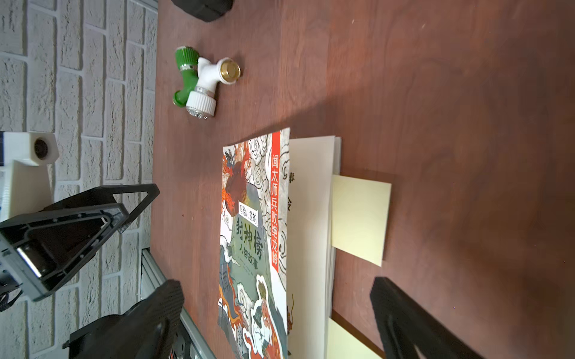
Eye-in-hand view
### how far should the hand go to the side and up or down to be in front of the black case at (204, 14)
left 4.2 inches, then up 6.0 inches

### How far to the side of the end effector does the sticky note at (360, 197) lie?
right 2.2 inches

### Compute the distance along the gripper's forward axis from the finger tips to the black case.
approx. 11.0 inches

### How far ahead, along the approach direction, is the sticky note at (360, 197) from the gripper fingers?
approx. 2.3 inches

